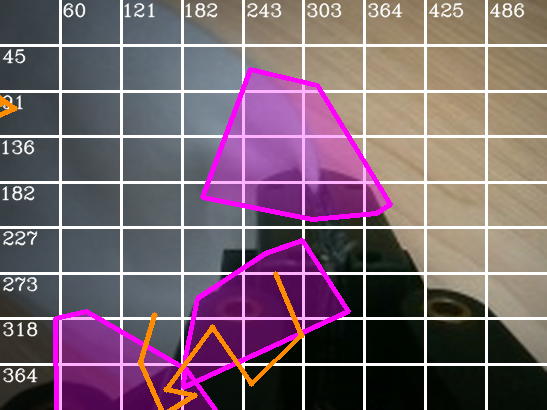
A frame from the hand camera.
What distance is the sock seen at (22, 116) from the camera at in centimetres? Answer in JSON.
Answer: {"value_cm": 17.2}
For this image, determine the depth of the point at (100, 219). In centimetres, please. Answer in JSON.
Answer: {"value_cm": 16.8}
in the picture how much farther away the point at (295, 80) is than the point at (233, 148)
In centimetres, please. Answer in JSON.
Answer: {"value_cm": 3.0}
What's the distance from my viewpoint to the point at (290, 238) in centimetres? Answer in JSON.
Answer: {"value_cm": 8.6}
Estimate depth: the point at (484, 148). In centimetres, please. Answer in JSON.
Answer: {"value_cm": 19.2}
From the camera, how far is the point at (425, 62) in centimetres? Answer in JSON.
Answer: {"value_cm": 20.0}
